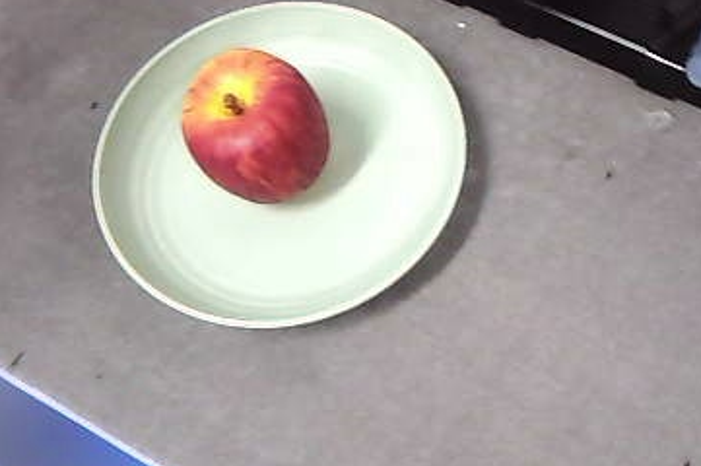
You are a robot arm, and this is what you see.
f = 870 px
### Find the true width of the apple. Measure in m. Number only.
0.074

### the pale green plate how wide
Measure in m. Number only.
0.203

### depth from camera for the apple
Measure in m. Number only.
0.425

